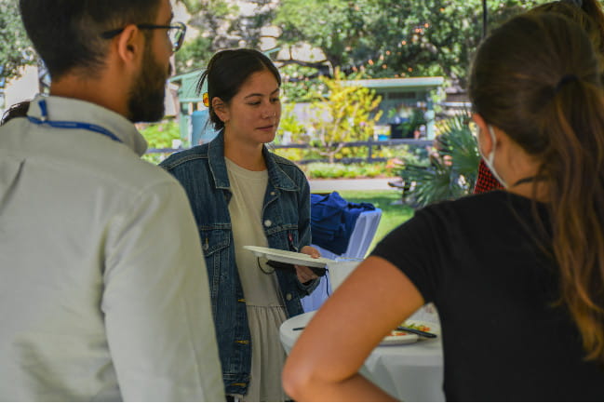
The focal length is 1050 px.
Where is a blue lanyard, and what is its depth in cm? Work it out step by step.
Pixel: (70, 124)
Endpoints: (27, 116), (123, 141)
Size in the image = √((123 - 27)² + (141 - 116)²) = 99 px
True size ≈ 13.8 cm
Depth = focal length × true size / size in the image = 1050 × 13.8 / 99 = 146.4 cm
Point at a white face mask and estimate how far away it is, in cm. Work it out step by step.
Pixel: (491, 156)
Endpoints: (487, 126), (503, 186)
Size in the image = √((503 - 487)² + (186 - 126)²) = 62 px
True size ≈ 8.7 cm
Depth = focal length × true size / size in the image = 1050 × 8.7 / 62 = 147.3 cm
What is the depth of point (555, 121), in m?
1.38
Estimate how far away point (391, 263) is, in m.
1.36
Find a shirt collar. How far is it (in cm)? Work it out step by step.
Pixel: (90, 117)
Endpoints: (34, 99), (146, 141)
Size in the image = √((146 - 34)² + (141 - 99)²) = 120 px
True size ≈ 16.8 cm
Depth = focal length × true size / size in the image = 1050 × 16.8 / 120 = 147.0 cm
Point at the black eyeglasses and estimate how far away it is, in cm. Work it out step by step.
Pixel: (171, 33)
Endpoints: (100, 33), (185, 33)
Size in the image = 185 - 100 = 85 px
True size ≈ 13.0 cm
Depth = focal length × true size / size in the image = 1050 × 13.0 / 85 = 160.6 cm
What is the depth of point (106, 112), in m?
1.47
